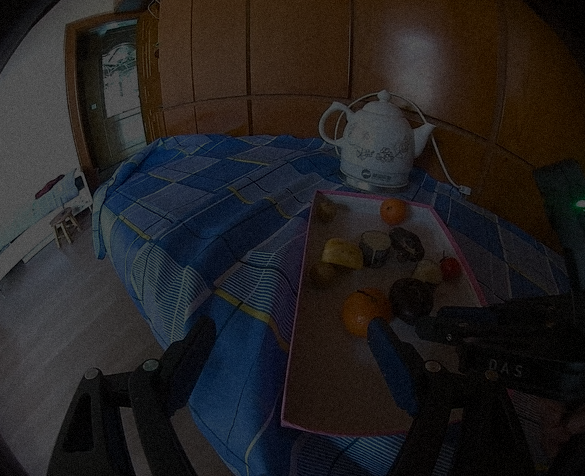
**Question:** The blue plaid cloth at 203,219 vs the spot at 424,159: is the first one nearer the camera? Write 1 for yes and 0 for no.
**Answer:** 1

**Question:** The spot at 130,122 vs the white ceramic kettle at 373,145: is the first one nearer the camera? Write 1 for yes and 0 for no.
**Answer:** 0

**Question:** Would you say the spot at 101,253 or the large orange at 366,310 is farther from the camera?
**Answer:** spot at 101,253

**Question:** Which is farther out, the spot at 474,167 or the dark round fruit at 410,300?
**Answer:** spot at 474,167

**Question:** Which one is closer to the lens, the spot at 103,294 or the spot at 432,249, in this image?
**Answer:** spot at 432,249

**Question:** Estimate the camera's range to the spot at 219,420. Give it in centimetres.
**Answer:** 11.9

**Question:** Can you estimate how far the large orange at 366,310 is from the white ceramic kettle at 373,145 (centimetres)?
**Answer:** 30.8

